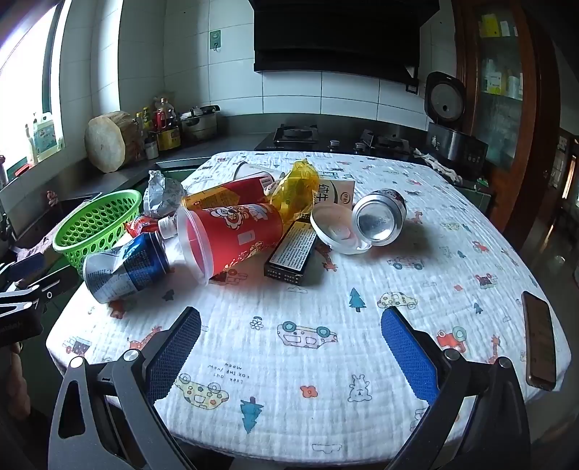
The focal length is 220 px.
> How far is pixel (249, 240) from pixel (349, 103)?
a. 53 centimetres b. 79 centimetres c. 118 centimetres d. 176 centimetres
c.
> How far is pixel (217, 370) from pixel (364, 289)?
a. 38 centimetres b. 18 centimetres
b.
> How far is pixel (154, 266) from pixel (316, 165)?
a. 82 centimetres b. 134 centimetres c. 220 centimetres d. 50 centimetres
d.
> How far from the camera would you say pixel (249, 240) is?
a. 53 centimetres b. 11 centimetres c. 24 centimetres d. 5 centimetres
c.
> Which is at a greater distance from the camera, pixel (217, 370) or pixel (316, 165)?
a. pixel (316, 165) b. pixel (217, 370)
a.
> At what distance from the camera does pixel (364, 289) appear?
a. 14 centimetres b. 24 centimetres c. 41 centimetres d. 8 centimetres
b.
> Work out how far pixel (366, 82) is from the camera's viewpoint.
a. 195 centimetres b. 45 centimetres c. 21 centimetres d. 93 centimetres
d.
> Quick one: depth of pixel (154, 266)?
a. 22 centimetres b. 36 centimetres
a.
